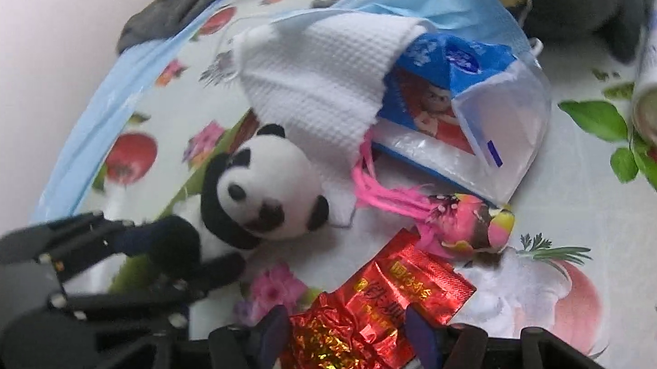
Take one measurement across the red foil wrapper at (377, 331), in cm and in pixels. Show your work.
Actual size ≈ 4.8 cm
Edge pixels: (341, 286), (404, 365)
Size in the image = √((404 − 341)² + (365 − 286)²) = 101 px
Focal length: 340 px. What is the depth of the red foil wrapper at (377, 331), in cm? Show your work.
Distance from the camera = focal length × actual size ÷ size in the image = 340 × 4.8 ÷ 101 = 16.2 cm
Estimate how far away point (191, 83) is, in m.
0.351
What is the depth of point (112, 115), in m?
0.437
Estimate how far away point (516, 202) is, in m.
0.172
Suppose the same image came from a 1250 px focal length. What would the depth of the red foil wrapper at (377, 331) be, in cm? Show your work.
Distance from the camera = focal length × actual size ÷ size in the image = 1250 × 4.8 ÷ 101 = 59.4 cm
